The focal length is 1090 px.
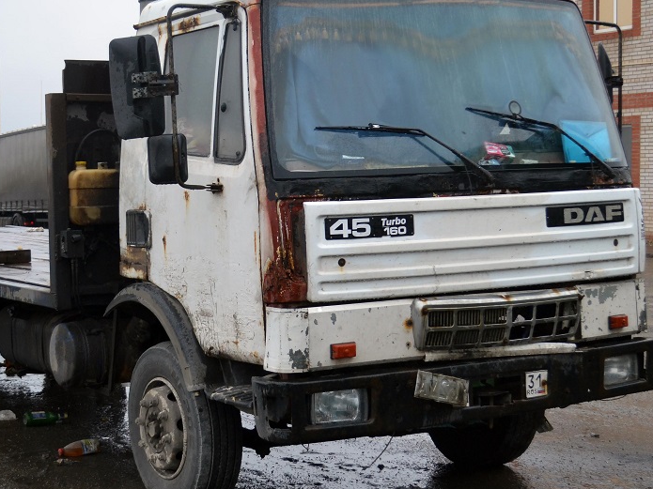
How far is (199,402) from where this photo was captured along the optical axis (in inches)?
193

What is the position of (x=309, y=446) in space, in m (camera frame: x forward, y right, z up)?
(6.66, -0.10, -1.23)

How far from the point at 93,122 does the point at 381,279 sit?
7.47ft

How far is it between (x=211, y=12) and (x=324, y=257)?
1.30m

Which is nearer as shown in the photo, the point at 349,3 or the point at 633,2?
the point at 349,3

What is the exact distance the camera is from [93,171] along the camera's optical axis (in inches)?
228

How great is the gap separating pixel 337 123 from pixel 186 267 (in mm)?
1012

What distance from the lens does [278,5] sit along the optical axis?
15.1ft

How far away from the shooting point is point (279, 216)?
435 cm

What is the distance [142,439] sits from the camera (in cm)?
534

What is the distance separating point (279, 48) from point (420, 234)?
3.21 feet

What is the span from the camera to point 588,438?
6777 mm

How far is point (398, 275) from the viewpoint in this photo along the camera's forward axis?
451 centimetres

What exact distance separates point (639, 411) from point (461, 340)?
336 centimetres

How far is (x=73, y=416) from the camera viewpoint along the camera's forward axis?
763 centimetres

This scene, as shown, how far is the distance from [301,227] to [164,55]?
1.27 metres

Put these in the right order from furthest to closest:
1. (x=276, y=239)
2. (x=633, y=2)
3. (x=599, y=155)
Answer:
1. (x=633, y=2)
2. (x=599, y=155)
3. (x=276, y=239)

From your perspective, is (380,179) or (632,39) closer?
(380,179)

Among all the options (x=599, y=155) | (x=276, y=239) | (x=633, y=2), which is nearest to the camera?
(x=276, y=239)

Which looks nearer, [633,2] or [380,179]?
[380,179]

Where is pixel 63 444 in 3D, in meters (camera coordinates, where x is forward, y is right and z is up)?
(6.76, -1.65, -1.25)

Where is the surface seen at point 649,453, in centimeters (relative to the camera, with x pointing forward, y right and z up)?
(638, 184, -119)

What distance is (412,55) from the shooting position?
4.82 meters
